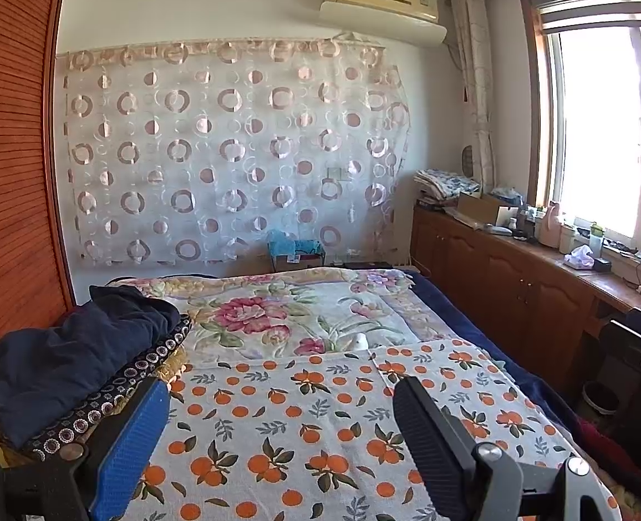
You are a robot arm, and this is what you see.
Taking depth into account, the spot at 404,161 and the spot at 265,463 are 2.19 m apart.
The camera depth at the spot at 244,131 is 1.93 m.
The range from the camera to the spot at 389,168 is 2.20 m.
Measured in 3D, the distance from the orange-print cloth at pixel 289,477 to the spot at 244,131 is 1.96 m.
Comparing the orange-print cloth at pixel 289,477 with the spot at 230,65, the nearer to the camera is the orange-print cloth at pixel 289,477.
As for the spot at 265,463 and the spot at 404,161, the farther away is the spot at 404,161.
